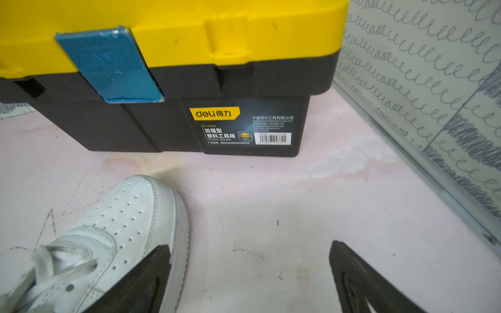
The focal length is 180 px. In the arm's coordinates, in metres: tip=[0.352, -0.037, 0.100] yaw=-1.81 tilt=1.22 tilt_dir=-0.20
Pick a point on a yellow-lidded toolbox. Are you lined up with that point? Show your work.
Yellow-lidded toolbox: pixel (190, 81)
Going straight down, the gripper lands at: (259, 282)
Error right in the image: about -0.046 m
Error up in the image: about 0.112 m
Image right, in the arm's axes = (cos(yaw), sin(yaw)) = (cos(-1.81), sin(-1.81)) = (-0.237, -0.972)
Image up, in the arm's axes = (-sin(yaw), cos(yaw)) = (0.972, -0.237)
Move = error right * image right + error up * image up = -0.046 * (-0.237, -0.972) + 0.112 * (0.972, -0.237) = (0.120, 0.018) m
New position = tip + move = (0.352, -0.037) + (0.120, 0.018) = (0.472, -0.019) m
Length of the move = sqrt(0.120^2 + 0.018^2) = 0.121 m
Lined up (within 0.02 m)? 0.121 >= 0.02, so no
